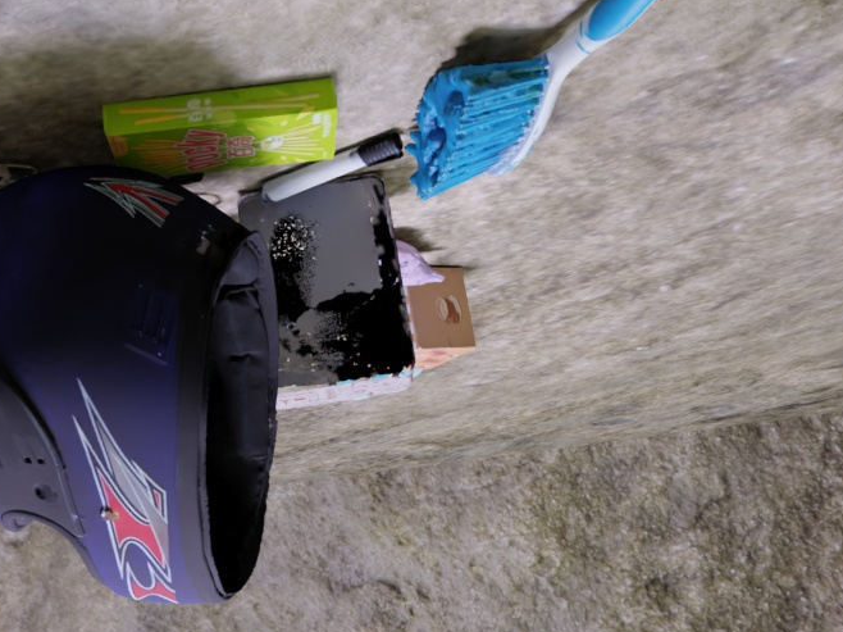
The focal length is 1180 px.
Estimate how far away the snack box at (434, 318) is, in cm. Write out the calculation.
Edge pixels: (433, 268), (447, 362)
Real span ≈ 10.4 cm
Apparent span = √((447 - 433)² + (362 - 268)²) = 95 px
Distance from the camera = focal length · real span / apparent span = 1180 · 10.4 / 95 = 129.2 cm
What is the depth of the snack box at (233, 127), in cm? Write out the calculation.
Edge pixels: (109, 146), (336, 116)
Real span ≈ 15.9 cm
Apparent span = √((336 - 109)² + (146 - 116)²) = 229 px
Distance from the camera = focal length · real span / apparent span = 1180 · 15.9 / 229 = 81.9 cm
